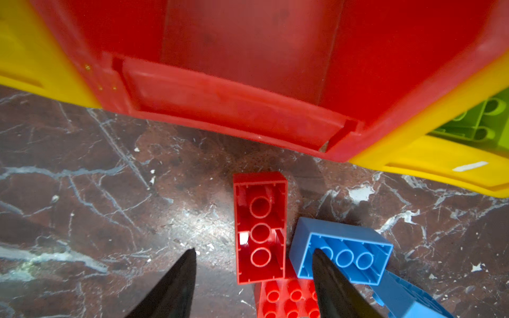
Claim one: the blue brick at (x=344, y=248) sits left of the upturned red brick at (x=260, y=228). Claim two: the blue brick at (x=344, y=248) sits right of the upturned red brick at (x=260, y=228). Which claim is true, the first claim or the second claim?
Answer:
the second claim
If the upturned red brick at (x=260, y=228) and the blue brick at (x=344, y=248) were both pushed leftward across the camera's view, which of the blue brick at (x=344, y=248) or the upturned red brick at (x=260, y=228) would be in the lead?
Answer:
the upturned red brick
